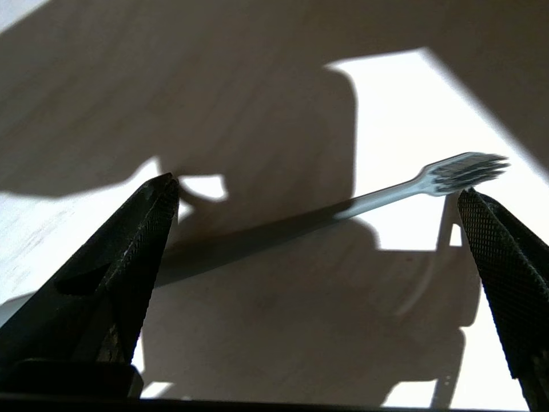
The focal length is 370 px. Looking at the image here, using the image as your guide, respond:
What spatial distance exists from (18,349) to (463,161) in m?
0.135

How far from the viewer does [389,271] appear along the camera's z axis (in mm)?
135

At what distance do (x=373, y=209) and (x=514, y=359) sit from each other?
0.205 feet

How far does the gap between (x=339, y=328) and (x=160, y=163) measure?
0.088 meters

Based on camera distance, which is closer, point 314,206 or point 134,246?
point 134,246

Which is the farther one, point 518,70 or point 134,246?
point 518,70

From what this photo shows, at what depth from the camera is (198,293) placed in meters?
0.136

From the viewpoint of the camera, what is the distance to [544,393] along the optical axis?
76 millimetres

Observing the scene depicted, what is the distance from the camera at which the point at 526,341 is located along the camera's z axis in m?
0.081

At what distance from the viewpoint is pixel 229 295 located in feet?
0.448

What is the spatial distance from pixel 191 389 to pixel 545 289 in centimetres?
12.1

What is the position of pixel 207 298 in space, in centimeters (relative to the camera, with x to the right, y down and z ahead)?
(-2.5, 3.4, 13.7)

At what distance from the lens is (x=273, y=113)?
128 mm

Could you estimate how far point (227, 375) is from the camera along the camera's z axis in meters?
0.139

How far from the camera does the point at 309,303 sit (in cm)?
13.6

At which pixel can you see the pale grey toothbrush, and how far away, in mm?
[321, 214], 132 mm

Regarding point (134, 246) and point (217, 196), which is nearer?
point (134, 246)

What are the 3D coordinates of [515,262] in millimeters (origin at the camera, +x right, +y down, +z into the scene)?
(58, 14, 86)
